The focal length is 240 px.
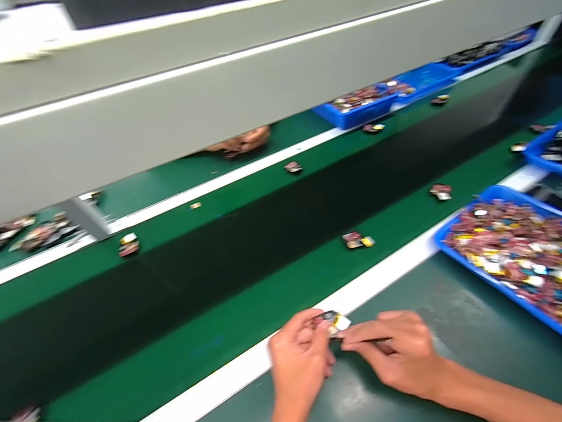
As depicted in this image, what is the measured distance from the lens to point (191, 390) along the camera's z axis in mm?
378

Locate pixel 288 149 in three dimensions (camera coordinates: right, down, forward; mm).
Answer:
(23, -192, 757)

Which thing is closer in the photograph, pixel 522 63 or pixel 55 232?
pixel 55 232

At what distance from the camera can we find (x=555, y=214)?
1.520 ft

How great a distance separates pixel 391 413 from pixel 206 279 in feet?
1.556

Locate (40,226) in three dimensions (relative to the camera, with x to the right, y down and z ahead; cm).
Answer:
(-60.2, 4.0, 60.2)

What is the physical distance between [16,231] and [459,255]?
1.005 metres

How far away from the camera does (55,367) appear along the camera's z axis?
20.39 inches

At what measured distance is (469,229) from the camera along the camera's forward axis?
1.526 feet

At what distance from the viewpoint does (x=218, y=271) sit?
643 millimetres

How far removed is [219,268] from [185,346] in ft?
0.744

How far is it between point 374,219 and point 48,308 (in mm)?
751

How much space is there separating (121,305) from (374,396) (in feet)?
2.214

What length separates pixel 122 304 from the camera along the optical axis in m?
0.682

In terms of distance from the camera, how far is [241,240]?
66.2 cm

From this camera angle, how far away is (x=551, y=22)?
103.4cm

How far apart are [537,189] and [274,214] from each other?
0.618m

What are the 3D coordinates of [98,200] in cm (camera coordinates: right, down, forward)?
(-51.2, -2.9, 67.6)

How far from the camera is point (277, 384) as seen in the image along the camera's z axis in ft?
1.032

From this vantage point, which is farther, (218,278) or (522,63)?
(522,63)

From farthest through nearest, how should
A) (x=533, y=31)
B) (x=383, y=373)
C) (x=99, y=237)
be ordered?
(x=533, y=31)
(x=99, y=237)
(x=383, y=373)

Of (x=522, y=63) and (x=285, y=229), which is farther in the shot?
(x=522, y=63)

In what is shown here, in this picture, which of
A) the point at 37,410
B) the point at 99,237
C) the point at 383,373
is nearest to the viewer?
the point at 383,373
